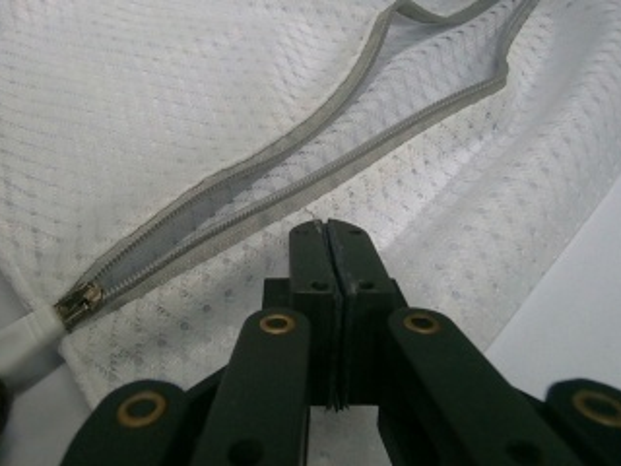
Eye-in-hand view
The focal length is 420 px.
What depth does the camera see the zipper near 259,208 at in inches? That's 4 in.
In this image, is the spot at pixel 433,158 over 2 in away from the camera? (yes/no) Yes
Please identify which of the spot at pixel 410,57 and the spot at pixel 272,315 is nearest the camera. Should be the spot at pixel 272,315.
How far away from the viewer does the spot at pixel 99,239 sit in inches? About 4 in from the camera.
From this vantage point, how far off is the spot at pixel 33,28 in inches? The spot at pixel 33,28 sits about 6 in away.
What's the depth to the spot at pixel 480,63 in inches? That's 6 in.
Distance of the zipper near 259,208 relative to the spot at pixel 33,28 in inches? ~5 in
